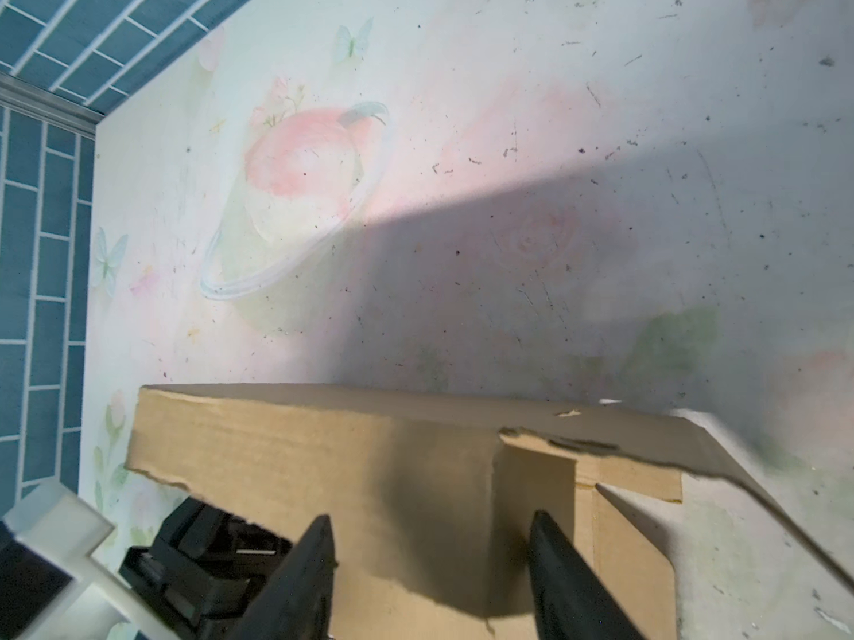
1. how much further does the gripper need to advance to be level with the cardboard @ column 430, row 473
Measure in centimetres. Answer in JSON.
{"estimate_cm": 0.9}
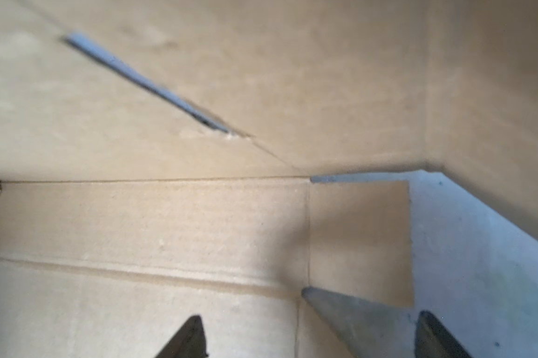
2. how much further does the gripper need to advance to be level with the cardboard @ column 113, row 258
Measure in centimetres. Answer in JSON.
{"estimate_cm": 5.1}
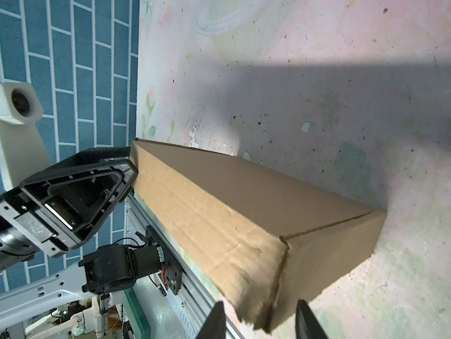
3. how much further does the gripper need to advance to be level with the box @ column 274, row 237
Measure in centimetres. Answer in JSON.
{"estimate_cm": 0.6}
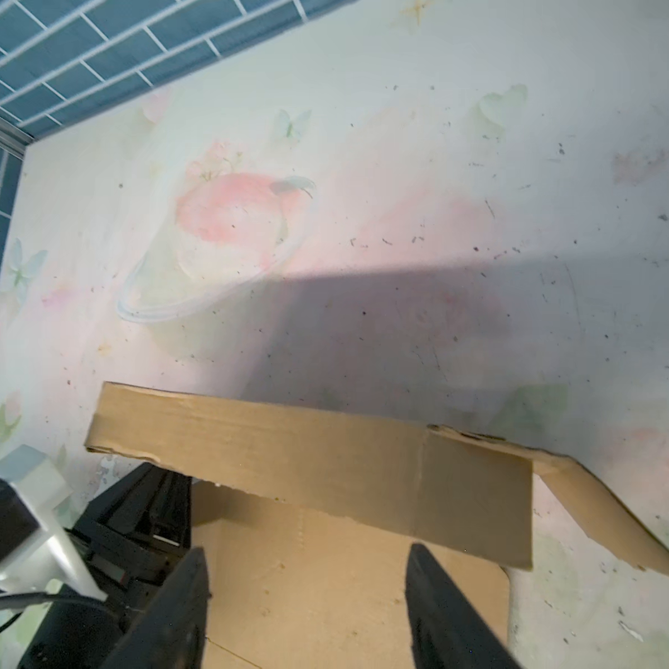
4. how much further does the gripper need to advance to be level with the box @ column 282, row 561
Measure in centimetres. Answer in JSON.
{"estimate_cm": 14.2}
